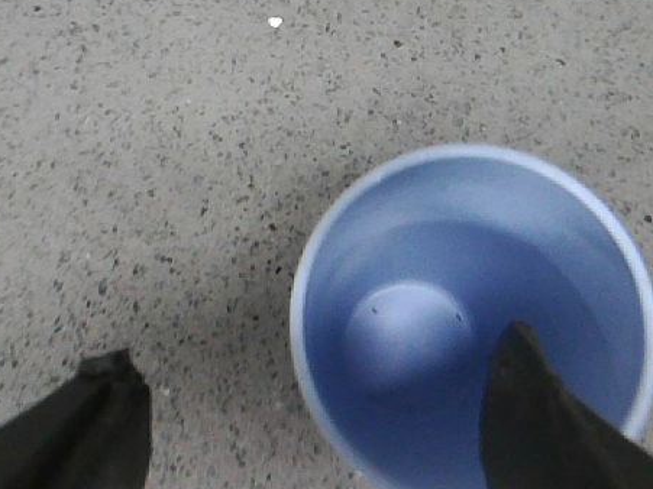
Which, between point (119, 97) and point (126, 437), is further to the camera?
point (119, 97)

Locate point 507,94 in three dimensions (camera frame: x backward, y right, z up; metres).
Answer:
(-0.276, 0.070, 0.058)

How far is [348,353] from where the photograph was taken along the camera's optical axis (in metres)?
0.25

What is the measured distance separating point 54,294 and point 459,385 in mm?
149

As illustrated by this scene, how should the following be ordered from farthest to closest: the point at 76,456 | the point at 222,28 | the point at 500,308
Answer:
the point at 222,28, the point at 500,308, the point at 76,456

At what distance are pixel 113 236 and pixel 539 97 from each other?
0.17 m

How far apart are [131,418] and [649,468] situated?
67 millimetres

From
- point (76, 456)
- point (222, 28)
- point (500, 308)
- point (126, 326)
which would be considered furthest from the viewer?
point (222, 28)

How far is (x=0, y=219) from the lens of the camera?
264 mm

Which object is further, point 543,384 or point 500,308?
point 500,308

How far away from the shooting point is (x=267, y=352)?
0.25 metres

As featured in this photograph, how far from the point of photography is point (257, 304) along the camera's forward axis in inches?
10.15

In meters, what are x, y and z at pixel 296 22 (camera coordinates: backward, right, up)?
(-0.282, -0.012, 0.088)

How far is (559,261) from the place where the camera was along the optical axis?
0.596 feet

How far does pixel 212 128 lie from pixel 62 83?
60mm

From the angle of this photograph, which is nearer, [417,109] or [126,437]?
[126,437]

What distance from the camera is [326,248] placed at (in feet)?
0.53

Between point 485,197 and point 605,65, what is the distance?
0.13 metres

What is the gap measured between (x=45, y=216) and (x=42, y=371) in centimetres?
5.7

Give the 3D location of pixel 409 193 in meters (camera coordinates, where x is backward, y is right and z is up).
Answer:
(-0.178, 0.021, 0.013)

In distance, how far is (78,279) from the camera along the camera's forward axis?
259mm

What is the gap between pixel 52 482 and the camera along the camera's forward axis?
0.08m

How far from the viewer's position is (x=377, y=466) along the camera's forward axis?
146 millimetres
